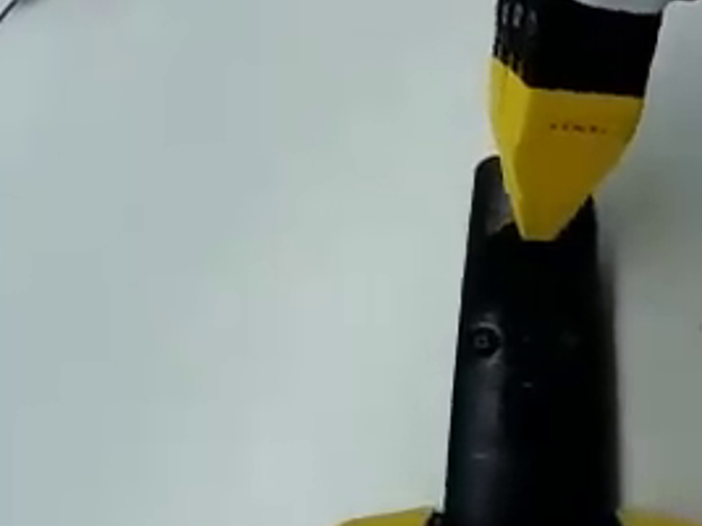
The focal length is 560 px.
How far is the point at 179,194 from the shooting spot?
0.754ft

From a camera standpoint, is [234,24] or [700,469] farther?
[234,24]

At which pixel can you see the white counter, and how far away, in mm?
(111, 351), 193 mm

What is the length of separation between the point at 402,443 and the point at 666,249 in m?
0.10

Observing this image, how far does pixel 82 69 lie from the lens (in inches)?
13.51

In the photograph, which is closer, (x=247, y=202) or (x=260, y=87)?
(x=247, y=202)

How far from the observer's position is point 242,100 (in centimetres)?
25.7

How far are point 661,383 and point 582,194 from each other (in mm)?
57

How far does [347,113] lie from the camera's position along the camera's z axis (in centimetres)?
23.0

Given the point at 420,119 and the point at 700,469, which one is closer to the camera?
the point at 700,469

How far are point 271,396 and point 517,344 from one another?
0.08 meters

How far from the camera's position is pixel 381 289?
175 mm

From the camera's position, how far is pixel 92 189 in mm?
254

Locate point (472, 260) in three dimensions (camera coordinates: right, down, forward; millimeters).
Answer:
(35, -1, 157)

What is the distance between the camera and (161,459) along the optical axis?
0.16 metres

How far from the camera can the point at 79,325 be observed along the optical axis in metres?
0.21

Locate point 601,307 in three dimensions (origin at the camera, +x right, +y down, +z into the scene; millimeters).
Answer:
(71, 13, 146)

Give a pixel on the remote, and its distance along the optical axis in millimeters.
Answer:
[519, 404], 116 millimeters

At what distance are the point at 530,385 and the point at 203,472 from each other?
0.10 m
